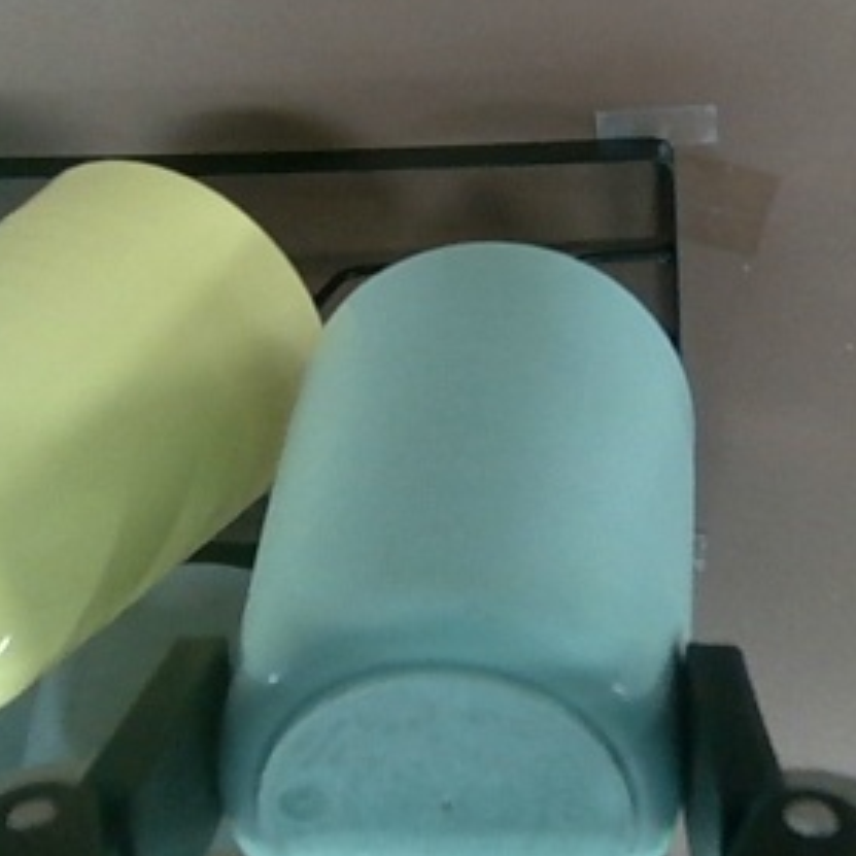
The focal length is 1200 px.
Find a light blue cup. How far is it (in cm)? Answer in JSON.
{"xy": [468, 610], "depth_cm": 13.3}
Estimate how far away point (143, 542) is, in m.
0.194
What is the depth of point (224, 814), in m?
0.150
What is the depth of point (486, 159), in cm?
30.6
